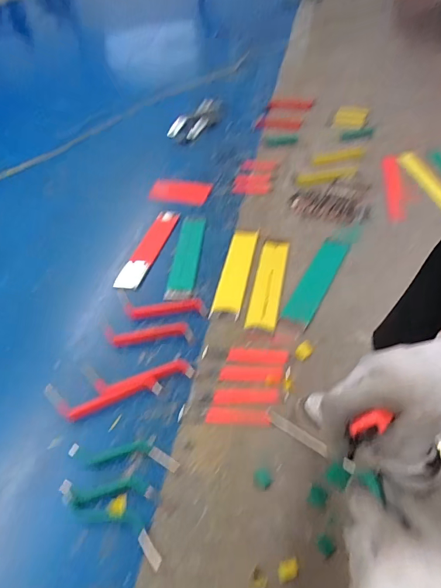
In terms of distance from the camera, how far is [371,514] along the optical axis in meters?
0.283

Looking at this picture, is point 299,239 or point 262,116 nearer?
point 299,239

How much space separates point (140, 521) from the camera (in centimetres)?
69.7

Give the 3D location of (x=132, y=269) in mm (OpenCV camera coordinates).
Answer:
(-264, -73, 1180)

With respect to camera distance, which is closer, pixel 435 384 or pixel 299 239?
pixel 435 384

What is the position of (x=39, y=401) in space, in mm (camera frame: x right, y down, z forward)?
(-417, 250, 895)

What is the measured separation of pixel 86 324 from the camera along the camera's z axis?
1.079 m

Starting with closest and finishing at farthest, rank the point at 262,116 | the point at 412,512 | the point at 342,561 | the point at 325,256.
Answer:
the point at 412,512
the point at 342,561
the point at 325,256
the point at 262,116

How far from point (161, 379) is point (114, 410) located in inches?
4.72

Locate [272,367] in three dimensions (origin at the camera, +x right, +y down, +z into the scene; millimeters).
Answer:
(122, 173, 913)

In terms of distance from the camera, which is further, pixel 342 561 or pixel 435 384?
pixel 342 561

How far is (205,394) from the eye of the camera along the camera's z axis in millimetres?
871

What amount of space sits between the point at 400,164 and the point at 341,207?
411 millimetres

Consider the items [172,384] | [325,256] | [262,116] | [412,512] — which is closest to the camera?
[412,512]

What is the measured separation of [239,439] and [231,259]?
1.884 feet

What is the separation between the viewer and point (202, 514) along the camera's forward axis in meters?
0.704

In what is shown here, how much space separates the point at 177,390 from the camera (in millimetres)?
885

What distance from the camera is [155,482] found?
0.738 metres

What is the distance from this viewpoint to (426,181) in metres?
1.424

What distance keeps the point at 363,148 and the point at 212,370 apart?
3.906ft

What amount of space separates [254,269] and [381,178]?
2.110ft

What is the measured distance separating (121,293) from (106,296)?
0.158 feet

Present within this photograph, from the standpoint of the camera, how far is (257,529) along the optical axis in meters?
0.675
